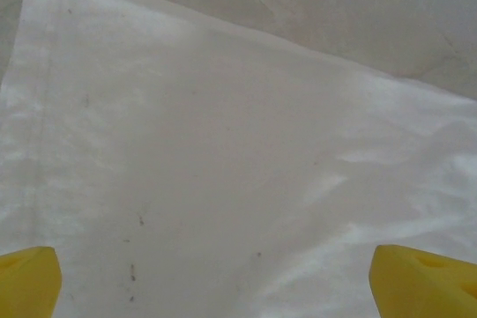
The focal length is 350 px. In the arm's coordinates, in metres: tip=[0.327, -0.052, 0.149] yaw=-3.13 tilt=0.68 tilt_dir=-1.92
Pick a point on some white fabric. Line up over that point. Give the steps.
White fabric: at (215, 161)
Where the gripper would land: (157, 225)
Offset right in the image ≈ 0.037 m
Offset up in the image ≈ 0.040 m
Image right, in the arm's axes = (cos(yaw), sin(yaw)) = (cos(-3.13), sin(-3.13)) = (-1.000, -0.012)
Image up, in the arm's axes = (-sin(yaw), cos(yaw)) = (0.012, -1.000)
Move = offset right · image right + offset up · image up = 0.037 · (-1.000, -0.012) + 0.040 · (0.012, -1.000) = (-0.037, -0.040) m
Goal = tip + move = (0.327, -0.052) + (-0.037, -0.040) = (0.290, -0.092) m
Distance to move = √((-0.037)² + (-0.040)²) = 0.054 m
Lined up to begin with (within 0.02 m)? 0.054 ≥ 0.02, so no
